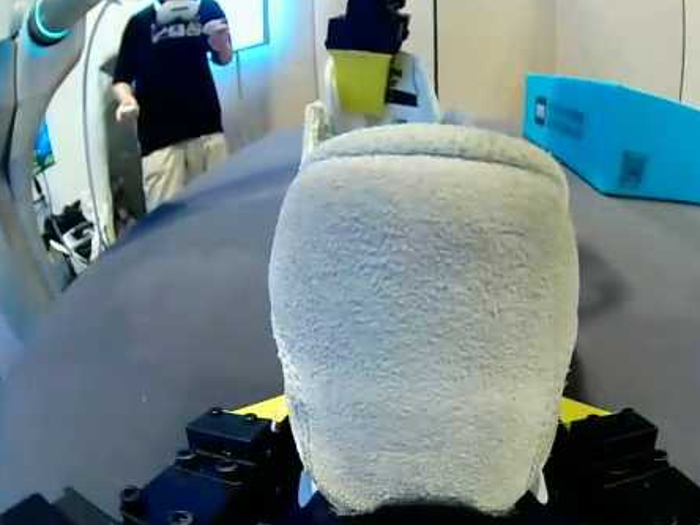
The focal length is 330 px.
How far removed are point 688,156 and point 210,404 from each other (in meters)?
0.552

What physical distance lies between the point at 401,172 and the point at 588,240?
0.261 metres

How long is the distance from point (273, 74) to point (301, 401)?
2.084m

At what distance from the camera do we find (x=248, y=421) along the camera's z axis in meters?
0.077

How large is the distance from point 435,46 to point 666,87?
132.7 centimetres

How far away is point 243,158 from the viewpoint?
64.8cm

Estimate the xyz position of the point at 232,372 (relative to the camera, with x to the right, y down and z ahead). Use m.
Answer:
(-0.067, 0.059, 0.169)

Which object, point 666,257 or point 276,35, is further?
point 276,35

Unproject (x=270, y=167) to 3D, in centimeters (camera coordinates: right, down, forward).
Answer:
(-13.9, -15.7, 53.7)

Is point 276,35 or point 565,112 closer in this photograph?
point 565,112

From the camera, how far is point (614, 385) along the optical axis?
0.116 meters

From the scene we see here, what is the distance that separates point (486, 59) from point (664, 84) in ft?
3.485

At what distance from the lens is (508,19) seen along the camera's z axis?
1.214 m

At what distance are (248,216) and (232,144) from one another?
1844 millimetres

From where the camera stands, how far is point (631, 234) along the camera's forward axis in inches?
9.03

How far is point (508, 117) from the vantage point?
150.3cm

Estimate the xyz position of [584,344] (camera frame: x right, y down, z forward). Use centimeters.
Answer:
(12.5, 4.5, 14.3)

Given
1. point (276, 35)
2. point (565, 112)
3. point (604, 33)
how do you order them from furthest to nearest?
point (276, 35), point (604, 33), point (565, 112)

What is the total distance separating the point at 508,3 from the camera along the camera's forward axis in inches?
45.82

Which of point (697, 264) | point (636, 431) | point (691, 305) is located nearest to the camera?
point (636, 431)

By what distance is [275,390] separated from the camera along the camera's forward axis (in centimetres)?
15.6

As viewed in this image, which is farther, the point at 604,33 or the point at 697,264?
the point at 604,33

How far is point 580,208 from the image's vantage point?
0.281 metres
